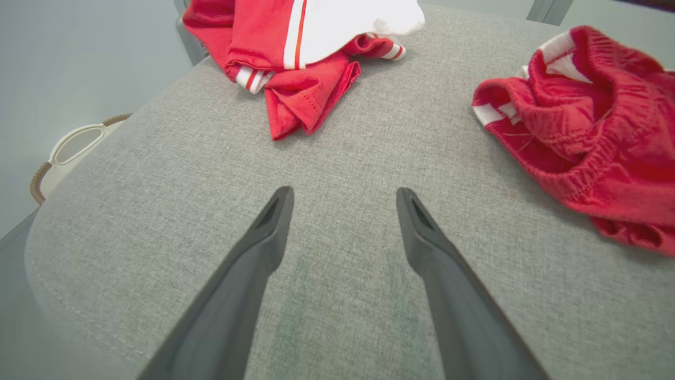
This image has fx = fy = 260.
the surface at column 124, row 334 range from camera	12.4 cm
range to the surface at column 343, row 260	13.4 cm
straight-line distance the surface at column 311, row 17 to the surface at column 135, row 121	17.5 cm
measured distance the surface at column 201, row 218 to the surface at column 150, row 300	4.8 cm
